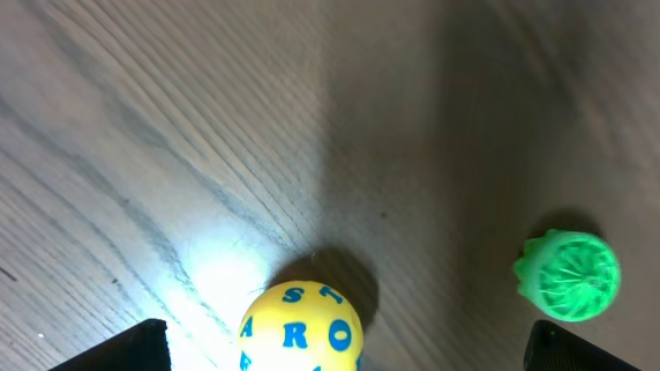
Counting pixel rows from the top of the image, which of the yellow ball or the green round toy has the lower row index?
the green round toy

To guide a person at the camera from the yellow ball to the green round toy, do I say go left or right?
right

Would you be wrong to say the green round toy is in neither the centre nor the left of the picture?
no

